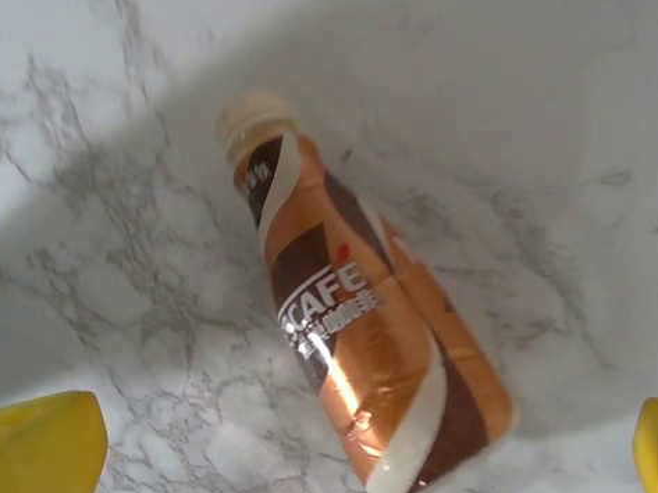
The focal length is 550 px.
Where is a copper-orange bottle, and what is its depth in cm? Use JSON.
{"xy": [360, 354], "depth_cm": 17.2}
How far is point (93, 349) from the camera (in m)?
0.25
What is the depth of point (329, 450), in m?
0.23
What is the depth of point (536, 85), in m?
0.24
